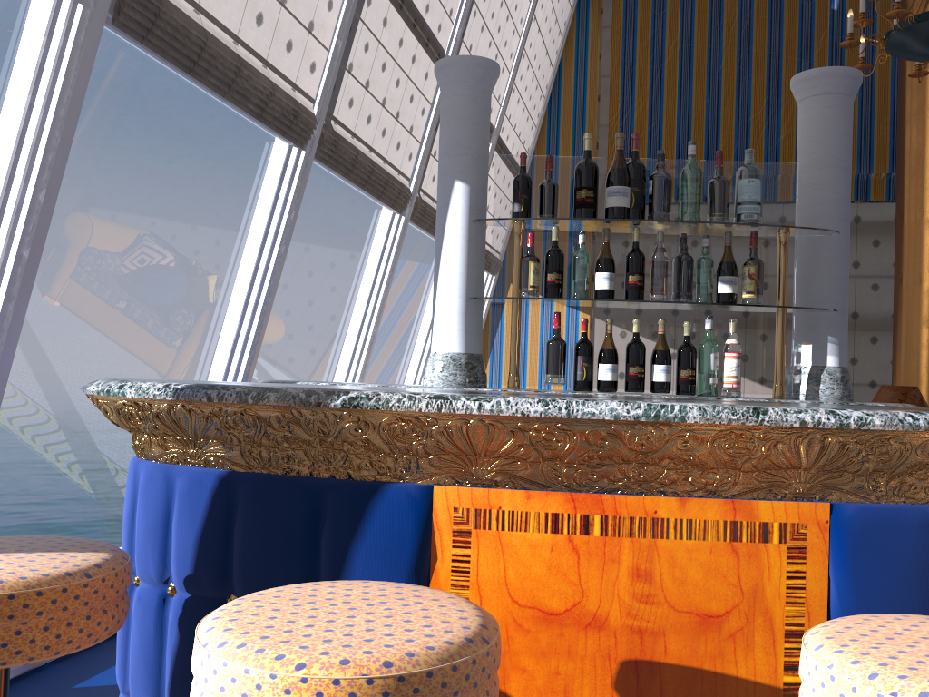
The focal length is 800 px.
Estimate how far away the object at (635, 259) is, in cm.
264.8
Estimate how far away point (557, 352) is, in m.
2.631
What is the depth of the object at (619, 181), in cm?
266.3
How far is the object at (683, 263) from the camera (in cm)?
264.8
